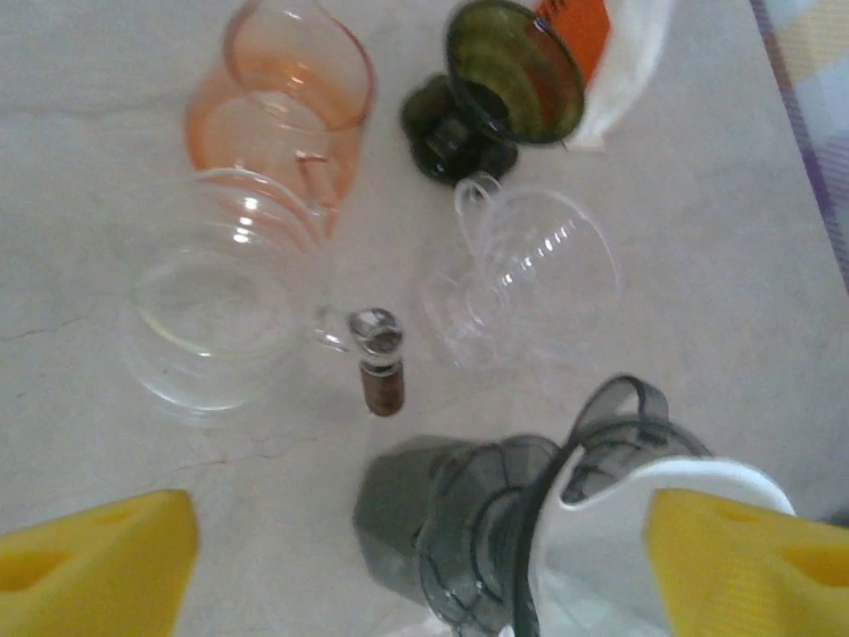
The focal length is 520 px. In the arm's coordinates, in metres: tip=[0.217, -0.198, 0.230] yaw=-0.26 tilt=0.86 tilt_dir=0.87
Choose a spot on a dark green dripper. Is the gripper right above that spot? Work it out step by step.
Dark green dripper: at (511, 73)
Spot straight below the gripper: (240, 495)
Gap right in the image ≈ 0.148 m
Gap up in the image ≈ 0.280 m
Image right, in the arm's axes = (cos(yaw), sin(yaw)) = (cos(-0.26), sin(-0.26)) = (0.966, -0.257)
Image up, in the arm's axes = (-sin(yaw), cos(yaw)) = (0.257, 0.966)
Move = gap right · image right + gap up · image up = 0.148 · (0.966, -0.257) + 0.280 · (0.257, 0.966) = (0.215, 0.232) m
New position = tip + move = (0.217, -0.198) + (0.215, 0.232) = (0.432, 0.034) m
Length of the move = √(0.215² + 0.232²) = 0.316 m
Lined up (within 0.02 m)? 0.316 ≥ 0.02, so no
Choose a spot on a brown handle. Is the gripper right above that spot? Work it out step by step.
Brown handle: at (381, 388)
Spot straight below the gripper: (240, 495)
Gap right in the image ≈ 0.049 m
Gap up in the image ≈ 0.049 m
Image right, in the arm's axes = (cos(yaw), sin(yaw)) = (cos(-0.26), sin(-0.26)) = (0.966, -0.257)
Image up, in the arm's axes = (-sin(yaw), cos(yaw)) = (0.257, 0.966)
Move = gap right · image right + gap up · image up = 0.049 · (0.966, -0.257) + 0.049 · (0.257, 0.966) = (0.060, 0.035) m
New position = tip + move = (0.217, -0.198) + (0.060, 0.035) = (0.277, -0.163) m
Length of the move = √(0.060² + 0.035²) = 0.069 m
Lined up (within 0.02 m)? 0.069 ≥ 0.02, so no
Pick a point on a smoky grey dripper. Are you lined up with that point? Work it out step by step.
Smoky grey dripper: at (458, 532)
Spot straight below the gripper: (240, 495)
Gap right in the image ≈ 0.074 m
Gap up in the image ≈ -0.014 m
Image right, in the arm's axes = (cos(yaw), sin(yaw)) = (cos(-0.26), sin(-0.26)) = (0.966, -0.257)
Image up, in the arm's axes = (-sin(yaw), cos(yaw)) = (0.257, 0.966)
Move = gap right · image right + gap up · image up = 0.074 · (0.966, -0.257) + (-0.014) · (0.257, 0.966) = (0.068, -0.033) m
New position = tip + move = (0.217, -0.198) + (0.068, -0.033) = (0.285, -0.231) m
Length of the move = √(0.068² + (-0.033)²) = 0.076 m
Lined up (within 0.02 m)? 0.076 ≥ 0.02, so no
